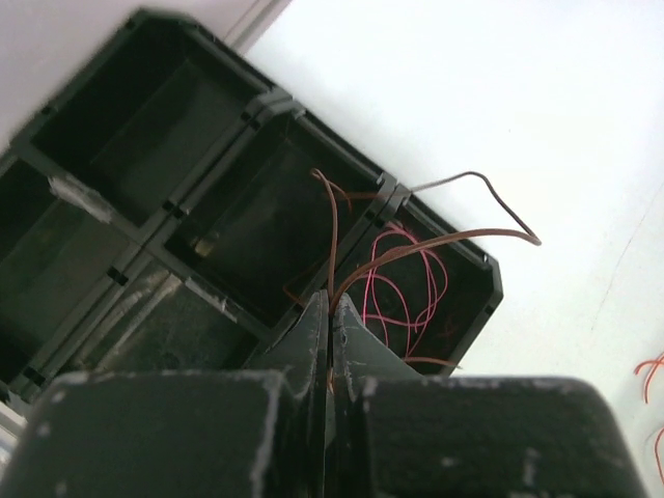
[request] Estimate the camera's range to point <439, 56>.
1. 64.4 centimetres 2. 41.5 centimetres
[reply] 2
[request] Point <250, 71> — depth?
1. 13.4 centimetres 2. 8.2 centimetres 3. 21.8 centimetres 4. 35.5 centimetres
[reply] 4
[request] Determine whether point <309, 184> is located at a distance greater than 70 centimetres from the camera.
1. No 2. Yes
[reply] 1
